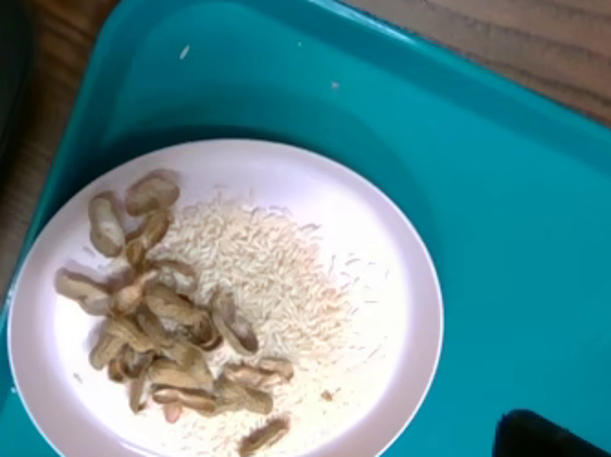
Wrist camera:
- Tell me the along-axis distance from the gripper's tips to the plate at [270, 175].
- 15.8 cm
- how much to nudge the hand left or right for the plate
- Right 2.0 cm
